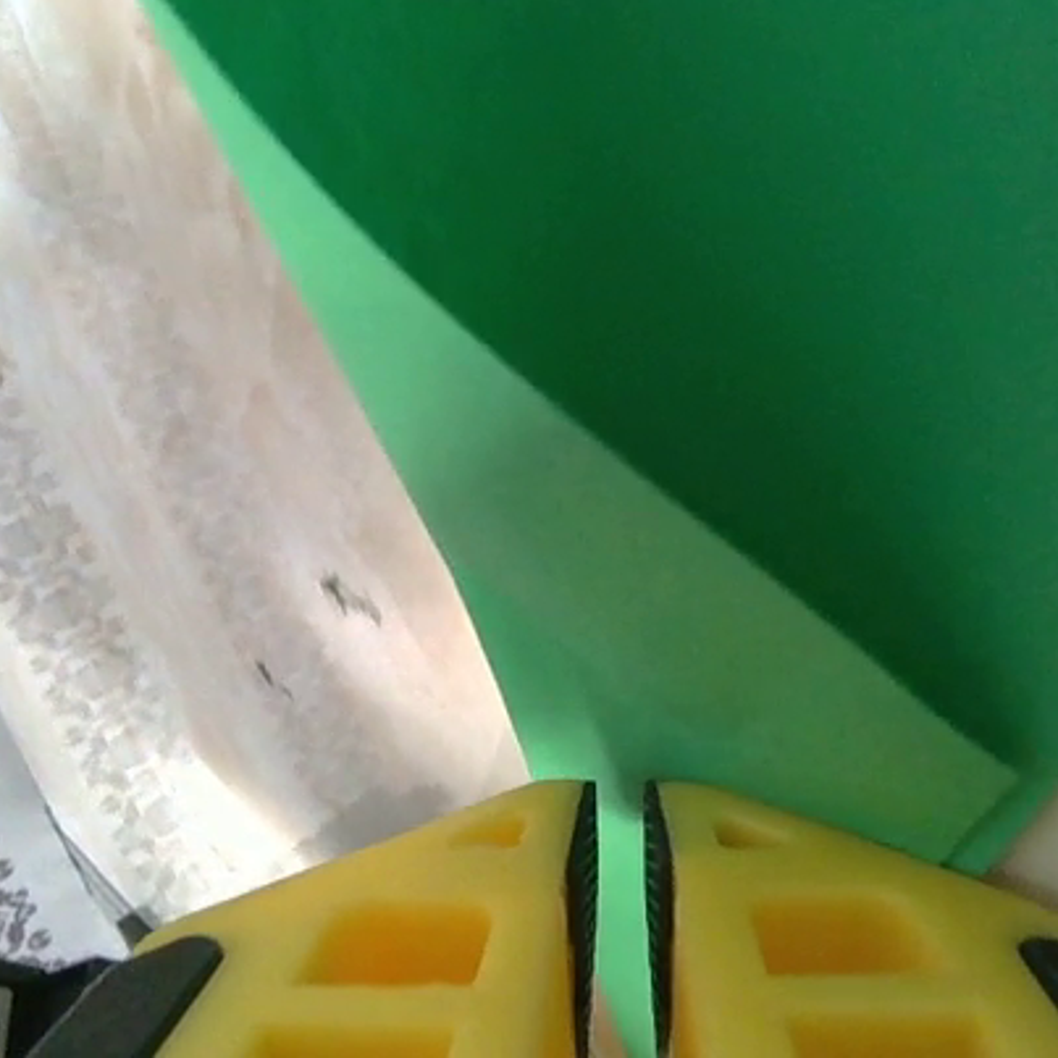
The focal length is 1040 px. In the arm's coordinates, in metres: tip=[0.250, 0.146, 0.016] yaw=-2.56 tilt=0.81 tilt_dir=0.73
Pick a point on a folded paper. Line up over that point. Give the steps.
Folded paper: at (880, 192)
Where the gripper would land: (652, 806)
Gap right in the image ≈ 0.016 m
Gap up in the image ≈ 0.063 m
Image right, in the arm's axes = (cos(yaw), sin(yaw)) = (cos(-2.56), sin(-2.56)) = (-0.836, -0.549)
Image up, in the arm's axes = (-sin(yaw), cos(yaw)) = (0.549, -0.836)
Move = gap right · image right + gap up · image up = 0.016 · (-0.836, -0.549) + 0.063 · (0.549, -0.836) = (0.021, -0.061) m
Target = tip + move = (0.250, 0.146) + (0.021, -0.061) = (0.271, 0.085) m
Length of the move = √(0.021² + (-0.061)²) = 0.065 m
Lined up already (within 0.02 m)? 0.065 ≥ 0.02, so no
